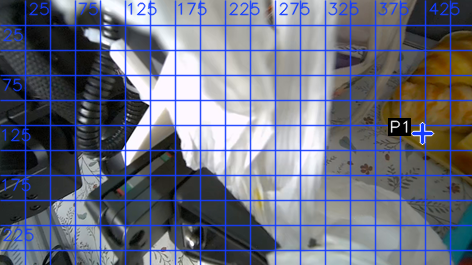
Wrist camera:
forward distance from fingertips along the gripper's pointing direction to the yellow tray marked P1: 26 cm
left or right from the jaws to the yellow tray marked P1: right
